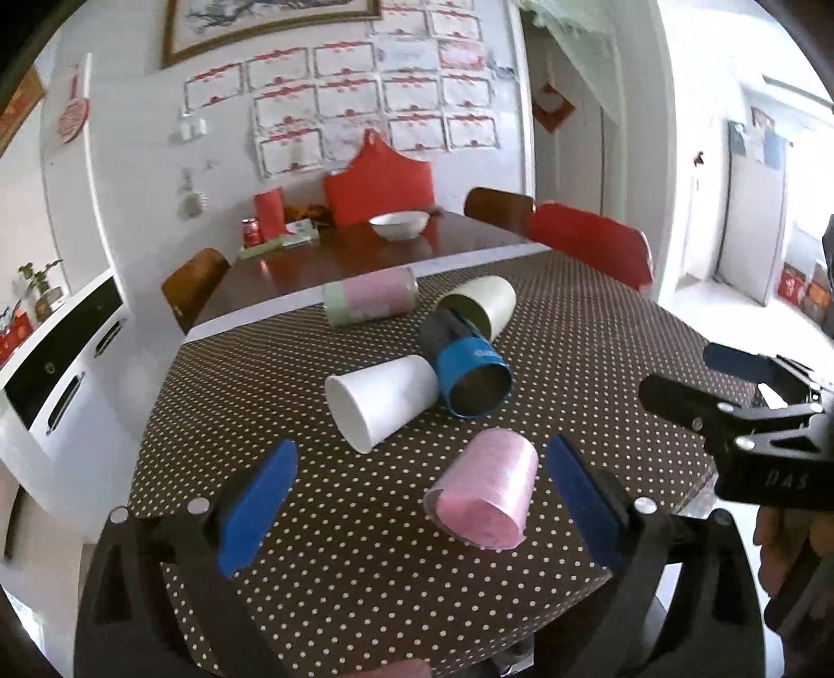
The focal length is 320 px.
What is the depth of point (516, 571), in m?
0.176
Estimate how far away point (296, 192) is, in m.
1.169
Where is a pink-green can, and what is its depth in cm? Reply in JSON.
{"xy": [369, 302], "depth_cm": 44.7}
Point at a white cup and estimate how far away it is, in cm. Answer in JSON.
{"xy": [382, 401], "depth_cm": 26.0}
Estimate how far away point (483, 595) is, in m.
0.165
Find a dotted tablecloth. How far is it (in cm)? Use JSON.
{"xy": [574, 333], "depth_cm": 40.5}
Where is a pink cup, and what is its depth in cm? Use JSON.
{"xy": [485, 492], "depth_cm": 17.5}
